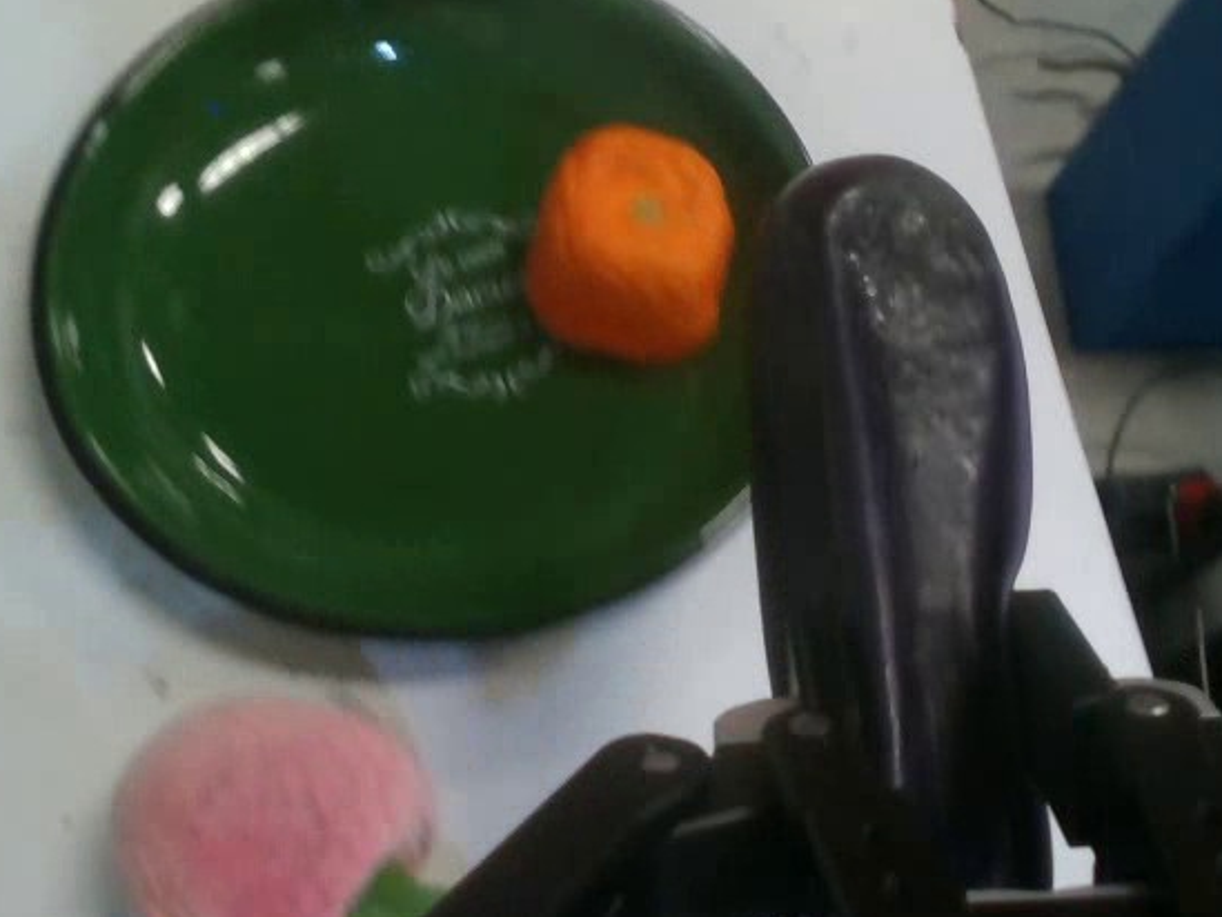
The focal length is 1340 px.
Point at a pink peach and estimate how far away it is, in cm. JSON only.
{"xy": [261, 824], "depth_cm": 29.6}
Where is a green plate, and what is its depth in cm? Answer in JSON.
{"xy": [239, 341], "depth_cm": 38.3}
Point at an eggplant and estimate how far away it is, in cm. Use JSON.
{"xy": [887, 484], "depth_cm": 17.7}
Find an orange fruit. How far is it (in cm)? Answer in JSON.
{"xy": [631, 243], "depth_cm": 35.7}
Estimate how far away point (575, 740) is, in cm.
36.9
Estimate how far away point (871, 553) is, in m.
0.17
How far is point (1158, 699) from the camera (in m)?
0.14
